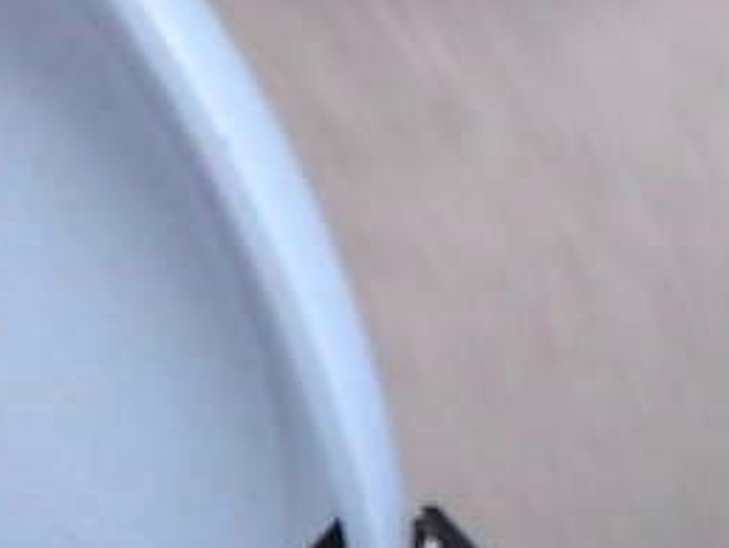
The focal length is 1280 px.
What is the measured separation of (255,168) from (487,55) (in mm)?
537

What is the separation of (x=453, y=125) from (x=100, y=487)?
1.487ft

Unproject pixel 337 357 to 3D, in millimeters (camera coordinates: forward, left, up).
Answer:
(103, 2, -7)

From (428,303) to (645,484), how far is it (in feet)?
0.418

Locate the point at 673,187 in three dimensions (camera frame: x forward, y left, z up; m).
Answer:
(0.523, -0.127, 0.035)

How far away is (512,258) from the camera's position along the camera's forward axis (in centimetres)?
52.1

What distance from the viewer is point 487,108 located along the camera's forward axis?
1.955ft

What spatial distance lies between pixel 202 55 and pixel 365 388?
0.030 metres

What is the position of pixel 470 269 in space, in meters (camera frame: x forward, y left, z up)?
(0.524, -0.043, 0.002)

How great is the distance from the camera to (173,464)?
0.494ft

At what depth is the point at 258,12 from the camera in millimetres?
714

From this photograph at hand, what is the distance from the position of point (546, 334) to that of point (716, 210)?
88mm

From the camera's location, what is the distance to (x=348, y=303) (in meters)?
0.105

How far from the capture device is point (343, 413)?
10.3cm

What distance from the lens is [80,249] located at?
0.145 meters

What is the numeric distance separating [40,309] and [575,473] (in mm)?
313

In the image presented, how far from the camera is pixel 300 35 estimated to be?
0.686m

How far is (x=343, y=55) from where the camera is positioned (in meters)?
0.662
